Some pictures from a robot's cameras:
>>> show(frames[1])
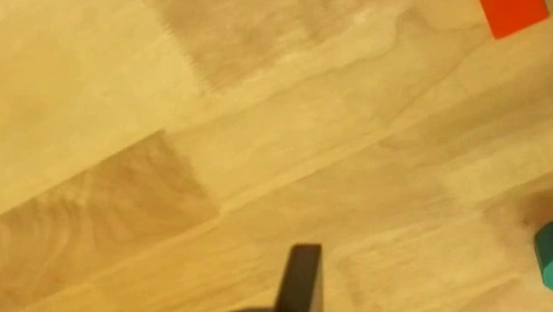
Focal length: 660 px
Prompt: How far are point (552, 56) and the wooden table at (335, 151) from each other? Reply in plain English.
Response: Estimated: 0.155 meters.

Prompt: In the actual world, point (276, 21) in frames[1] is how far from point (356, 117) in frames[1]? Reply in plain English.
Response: Looks like 0.081 meters.

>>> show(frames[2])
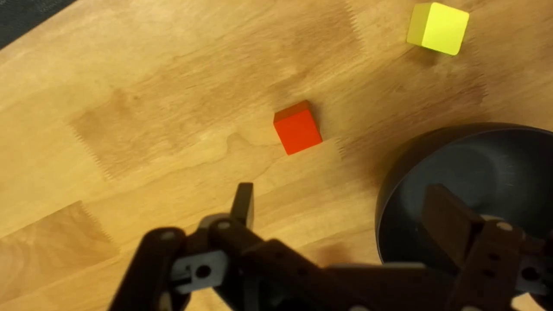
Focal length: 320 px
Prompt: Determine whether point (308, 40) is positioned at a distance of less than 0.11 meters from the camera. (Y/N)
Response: N.

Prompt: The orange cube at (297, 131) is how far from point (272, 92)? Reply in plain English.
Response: It's about 0.045 meters.

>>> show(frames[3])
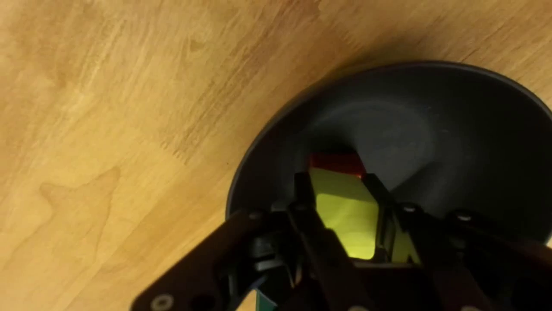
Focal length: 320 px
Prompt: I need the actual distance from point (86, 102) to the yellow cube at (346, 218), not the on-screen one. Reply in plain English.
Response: Straight line: 0.172 meters.

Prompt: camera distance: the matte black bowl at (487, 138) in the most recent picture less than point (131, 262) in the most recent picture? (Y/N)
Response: Y.

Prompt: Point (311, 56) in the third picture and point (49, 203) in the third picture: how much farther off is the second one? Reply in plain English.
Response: Estimated 0.051 meters.

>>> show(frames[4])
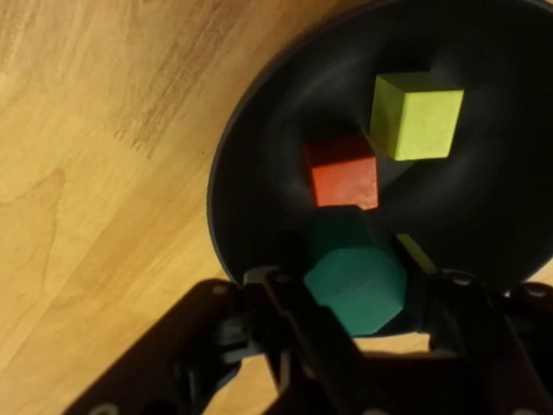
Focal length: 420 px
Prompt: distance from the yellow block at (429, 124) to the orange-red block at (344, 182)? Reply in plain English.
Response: About 0.048 meters.

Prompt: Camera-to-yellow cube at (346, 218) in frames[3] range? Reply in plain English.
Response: Depth: 0.144 meters.

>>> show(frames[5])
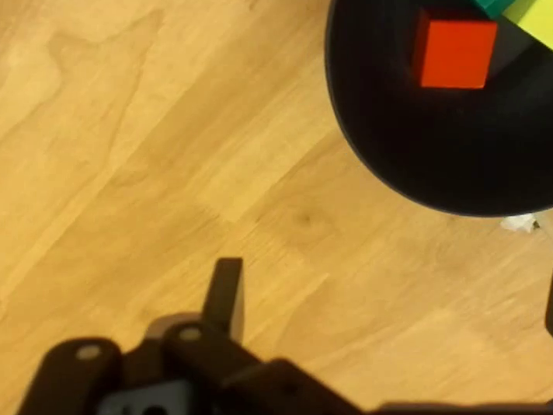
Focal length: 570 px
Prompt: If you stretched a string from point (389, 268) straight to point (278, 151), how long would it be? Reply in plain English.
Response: Around 0.116 meters, point to point.

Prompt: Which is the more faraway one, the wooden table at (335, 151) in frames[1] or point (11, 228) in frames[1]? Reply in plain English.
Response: Farther: point (11, 228) in frames[1]

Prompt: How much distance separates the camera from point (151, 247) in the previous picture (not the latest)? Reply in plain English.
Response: Approximately 0.264 meters.

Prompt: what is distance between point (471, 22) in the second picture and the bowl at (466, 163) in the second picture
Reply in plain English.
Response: About 0.125 meters.

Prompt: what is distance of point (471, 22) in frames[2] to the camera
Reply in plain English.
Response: I'd say 0.252 meters.

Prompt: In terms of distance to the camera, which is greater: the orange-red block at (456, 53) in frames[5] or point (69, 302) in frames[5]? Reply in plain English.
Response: It would be point (69, 302) in frames[5].

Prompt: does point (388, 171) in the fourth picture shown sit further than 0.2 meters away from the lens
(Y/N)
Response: Y.

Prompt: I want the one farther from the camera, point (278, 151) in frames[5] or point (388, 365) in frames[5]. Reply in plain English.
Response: That's point (388, 365) in frames[5].

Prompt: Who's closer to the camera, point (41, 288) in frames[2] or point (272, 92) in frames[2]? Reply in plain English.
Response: Point (272, 92) in frames[2], by the look of it.

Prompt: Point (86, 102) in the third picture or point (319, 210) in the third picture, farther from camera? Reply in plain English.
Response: Looks like point (86, 102) in the third picture.

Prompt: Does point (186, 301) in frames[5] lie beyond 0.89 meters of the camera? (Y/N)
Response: N.

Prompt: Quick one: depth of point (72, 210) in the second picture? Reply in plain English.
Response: It's about 0.339 meters away.

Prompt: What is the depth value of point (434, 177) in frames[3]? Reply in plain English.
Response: 0.212 meters or so.

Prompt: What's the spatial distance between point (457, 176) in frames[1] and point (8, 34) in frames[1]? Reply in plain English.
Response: I get 0.306 meters.

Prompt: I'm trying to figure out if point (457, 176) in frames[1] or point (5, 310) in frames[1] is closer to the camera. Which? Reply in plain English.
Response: The nearer one is point (457, 176) in frames[1].

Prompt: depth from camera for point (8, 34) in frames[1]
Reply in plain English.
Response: Around 0.450 meters.

